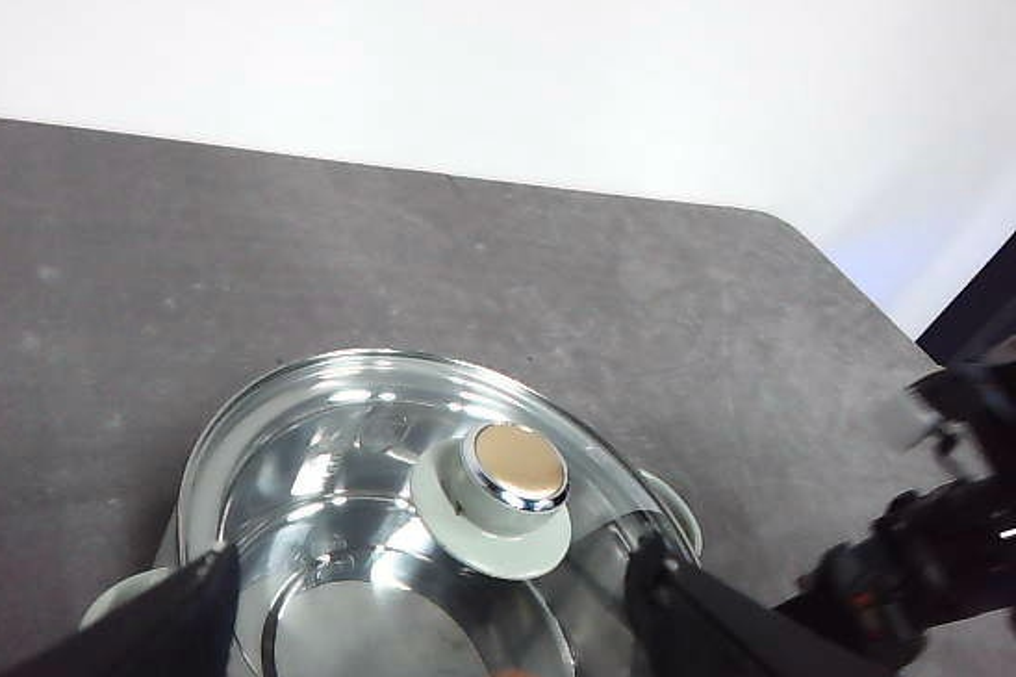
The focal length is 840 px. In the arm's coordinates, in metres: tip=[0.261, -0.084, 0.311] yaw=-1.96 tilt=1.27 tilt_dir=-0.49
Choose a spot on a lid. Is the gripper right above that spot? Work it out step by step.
Lid: pixel (423, 592)
Where the gripper would land: below the image
Offset right in the image ≈ 0.080 m
Offset up in the image ≈ 0.206 m
Image right, in the arm's axes = (cos(yaw), sin(yaw)) = (cos(-1.96), sin(-1.96)) = (-0.379, -0.925)
Image up, in the arm's axes = (-sin(yaw), cos(yaw)) = (0.925, -0.379)
Move = offset right × image right + offset up × image up = 0.080 × (-0.379, -0.925) + 0.206 × (0.925, -0.379) = (0.160, -0.152) m
Target = tip + move = (0.261, -0.084) + (0.160, -0.152) = (0.421, -0.236) m
Length of the move = √(0.160² + (-0.152)²) = 0.221 m
Lined up (within 0.02 m)? 0.221 ≥ 0.02, so no
